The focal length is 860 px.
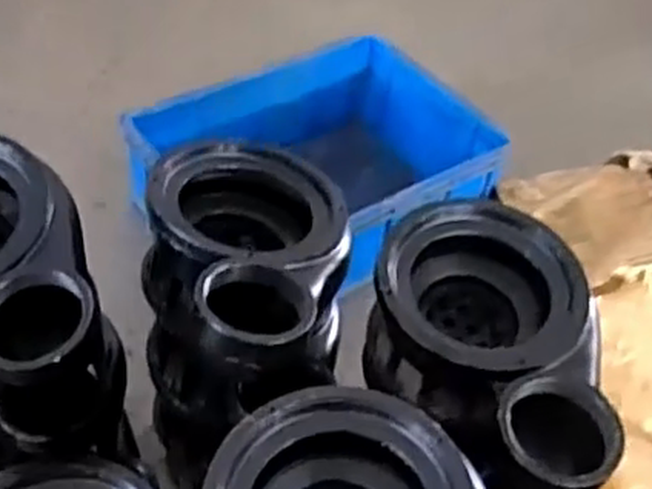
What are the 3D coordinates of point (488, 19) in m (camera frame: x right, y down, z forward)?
(0.336, -0.467, 1.784)

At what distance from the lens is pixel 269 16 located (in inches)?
62.27

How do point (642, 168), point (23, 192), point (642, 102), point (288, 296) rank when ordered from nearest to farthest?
1. point (288, 296)
2. point (23, 192)
3. point (642, 168)
4. point (642, 102)

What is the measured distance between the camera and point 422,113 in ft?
3.618

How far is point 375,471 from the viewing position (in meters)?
0.501

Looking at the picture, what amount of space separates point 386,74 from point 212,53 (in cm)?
48.3

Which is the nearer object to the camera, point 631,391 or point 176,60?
point 631,391

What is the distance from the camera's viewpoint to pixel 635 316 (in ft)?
2.957

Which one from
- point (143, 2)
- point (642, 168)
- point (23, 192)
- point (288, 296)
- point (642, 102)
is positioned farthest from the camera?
point (642, 102)

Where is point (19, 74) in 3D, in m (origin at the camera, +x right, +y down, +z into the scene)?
(-0.485, -0.269, 1.347)

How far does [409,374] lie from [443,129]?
1.798 feet

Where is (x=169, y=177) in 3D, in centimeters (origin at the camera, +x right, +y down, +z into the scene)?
(-10.9, -4.7, 59.8)

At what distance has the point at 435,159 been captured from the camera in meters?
1.114

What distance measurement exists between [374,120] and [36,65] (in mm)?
563

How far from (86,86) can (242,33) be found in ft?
1.082

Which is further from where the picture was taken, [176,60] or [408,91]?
[176,60]

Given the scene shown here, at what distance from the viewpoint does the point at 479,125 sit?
103.7cm

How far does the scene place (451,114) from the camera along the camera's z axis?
3.493 ft

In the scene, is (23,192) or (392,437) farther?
(23,192)

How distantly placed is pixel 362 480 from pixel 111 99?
102.5 cm

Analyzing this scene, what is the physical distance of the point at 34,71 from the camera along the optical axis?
1351mm

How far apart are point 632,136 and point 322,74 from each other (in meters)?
0.950

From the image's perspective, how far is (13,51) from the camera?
1.344 meters
